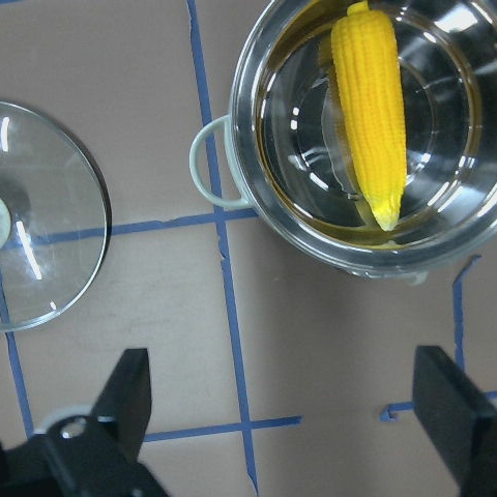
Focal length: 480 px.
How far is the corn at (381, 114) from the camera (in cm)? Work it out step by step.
Actual size ≈ 4.7 cm
Opposite edges: (344, 119), (403, 112)
Apparent size = √((403 - 344)² + (119 - 112)²) = 59 px
Distance from the camera = focal length × actual size / apparent size = 480 × 4.7 / 59 = 38.2 cm
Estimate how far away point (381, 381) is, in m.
0.525
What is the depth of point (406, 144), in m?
0.443
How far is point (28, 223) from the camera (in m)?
0.494
